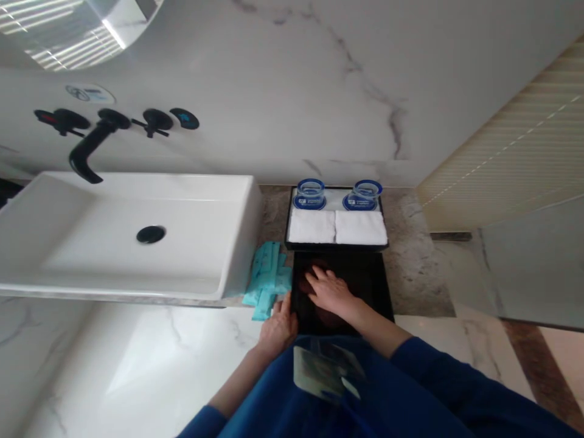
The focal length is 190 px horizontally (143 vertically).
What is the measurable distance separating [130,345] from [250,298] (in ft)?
4.656

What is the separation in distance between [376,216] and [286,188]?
36.7 cm

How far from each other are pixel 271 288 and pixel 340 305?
189 mm

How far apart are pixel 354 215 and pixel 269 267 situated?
28.2cm

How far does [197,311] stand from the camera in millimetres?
1140

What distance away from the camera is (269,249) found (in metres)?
0.550

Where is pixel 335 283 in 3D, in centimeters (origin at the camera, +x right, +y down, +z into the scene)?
(9.7, 19.2, 42.5)

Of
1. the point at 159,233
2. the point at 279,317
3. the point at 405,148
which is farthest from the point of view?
the point at 159,233

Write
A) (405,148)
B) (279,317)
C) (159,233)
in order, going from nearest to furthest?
(279,317), (405,148), (159,233)

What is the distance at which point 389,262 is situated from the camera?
1.758 ft

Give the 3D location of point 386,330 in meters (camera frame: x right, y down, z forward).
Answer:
(0.153, 0.239, 0.301)

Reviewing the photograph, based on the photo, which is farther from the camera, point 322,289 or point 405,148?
point 405,148

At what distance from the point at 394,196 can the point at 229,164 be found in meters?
0.548

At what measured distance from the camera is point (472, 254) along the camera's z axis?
1.369 metres

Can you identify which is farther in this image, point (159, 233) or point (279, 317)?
point (159, 233)

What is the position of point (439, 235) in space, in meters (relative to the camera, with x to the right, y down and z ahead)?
(1.109, 0.163, 1.394)

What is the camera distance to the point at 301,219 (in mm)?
471

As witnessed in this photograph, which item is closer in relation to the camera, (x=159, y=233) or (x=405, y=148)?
(x=405, y=148)

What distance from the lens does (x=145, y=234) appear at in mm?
600

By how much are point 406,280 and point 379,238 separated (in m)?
0.194

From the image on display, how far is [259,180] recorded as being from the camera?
655mm

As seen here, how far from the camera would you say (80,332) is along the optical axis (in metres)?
1.308

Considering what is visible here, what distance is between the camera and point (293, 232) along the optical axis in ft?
1.530
